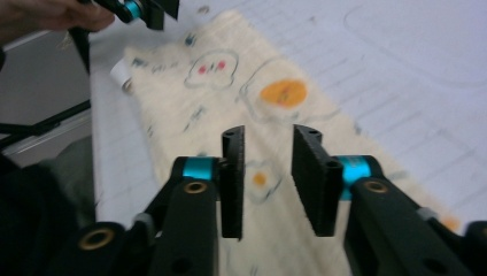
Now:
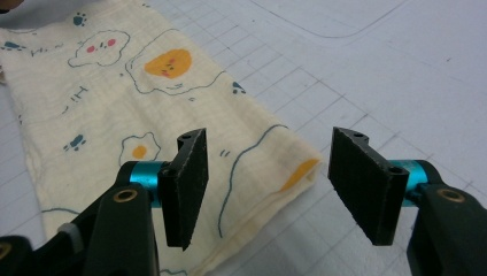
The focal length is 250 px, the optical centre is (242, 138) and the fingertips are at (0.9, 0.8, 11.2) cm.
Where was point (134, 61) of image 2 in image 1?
[248, 87]
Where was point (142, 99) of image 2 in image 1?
[260, 126]
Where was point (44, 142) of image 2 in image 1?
[170, 154]
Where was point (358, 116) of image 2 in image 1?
out of view
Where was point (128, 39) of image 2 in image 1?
[236, 62]
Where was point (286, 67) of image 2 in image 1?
[403, 110]
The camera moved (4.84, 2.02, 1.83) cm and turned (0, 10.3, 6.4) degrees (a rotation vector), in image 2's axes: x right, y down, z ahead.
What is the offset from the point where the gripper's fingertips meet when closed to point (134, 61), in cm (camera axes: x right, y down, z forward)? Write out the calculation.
Match in image 1: (248, 87)
Lens distortion: small
Corrected for the turn = (248, 87) rotated by (0, -10.3, -6.4) degrees = (197, 88)
Parallax in x = 197 - 134 = 63 px
Pixels from centre = 197 - 242 = -45 px
Depth = (focal length * move right - pixels from centre * move ahead) / parallax = (250 * 4.84 - (-45) * 1.83) / 63 = (1210 - (-82.35)) / 63 = 1292.35 / 63 = 20.5 cm
Right of the camera = (x - centre x) * depth / focal length = (134 - 242) * 20.5 / 250 = -8.9 cm
Down from the camera = (y - centre y) * depth / focal length = (61 - 138) * 20.5 / 250 = -6.3 cm
From the fingertips = (right, down, depth) - fingertips = (-8.9, -6.3, 20.5) - (0.9, 0.8, 11.2) = (-9.8, -7.1, 9.3) cm
Between the fingers? no
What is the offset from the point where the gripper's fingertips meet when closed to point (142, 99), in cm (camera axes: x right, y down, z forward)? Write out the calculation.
Match in image 1: (260, 126)
Lens distortion: small
Corrected for the turn = (260, 126) rotated by (0, -10.3, -6.4) degrees = (214, 127)
Parallax in x = 214 - 142 = 72 px
Pixels from centre = 214 - 242 = -28 px
Depth = (focal length * move right - pixels from centre * move ahead) / parallax = (250 * 4.84 - (-28) * 1.83) / 72 = (1210 - (-51.24)) / 72 = 1261.24 / 72 = 17.5 cm
Right of the camera = (x - centre x) * depth / focal length = (142 - 242) * 17.5 / 250 = -7.0 cm
Down from the camera = (y - centre y) * depth / focal length = (99 - 138) * 17.5 / 250 = -2.7 cm
From the fingertips = (right, down, depth) - fingertips = (-7.0, -2.7, 17.5) - (0.9, 0.8, 11.2) = (-7.9, -3.5, 6.3) cm
Between the fingers? no
